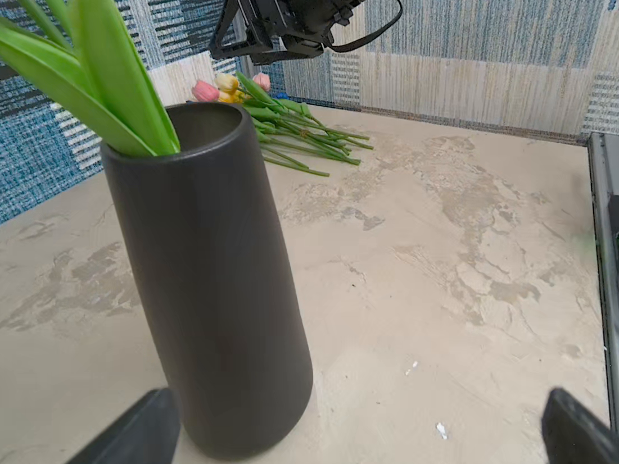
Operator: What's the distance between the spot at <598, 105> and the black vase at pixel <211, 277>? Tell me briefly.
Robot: Close to 685 mm.
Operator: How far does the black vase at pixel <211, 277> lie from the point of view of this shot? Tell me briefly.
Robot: Maybe 203 mm.
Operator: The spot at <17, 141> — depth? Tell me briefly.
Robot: Depth: 588 mm.
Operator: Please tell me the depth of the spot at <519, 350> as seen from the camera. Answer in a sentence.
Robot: It's 315 mm away.
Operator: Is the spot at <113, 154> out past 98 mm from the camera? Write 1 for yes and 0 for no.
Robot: 1
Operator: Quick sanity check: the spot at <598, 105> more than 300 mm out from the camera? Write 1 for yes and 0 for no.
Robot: 1
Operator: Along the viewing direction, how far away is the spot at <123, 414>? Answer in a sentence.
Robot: The depth is 89 mm.
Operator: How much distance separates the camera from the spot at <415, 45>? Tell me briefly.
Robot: Roughly 677 mm from the viewpoint.
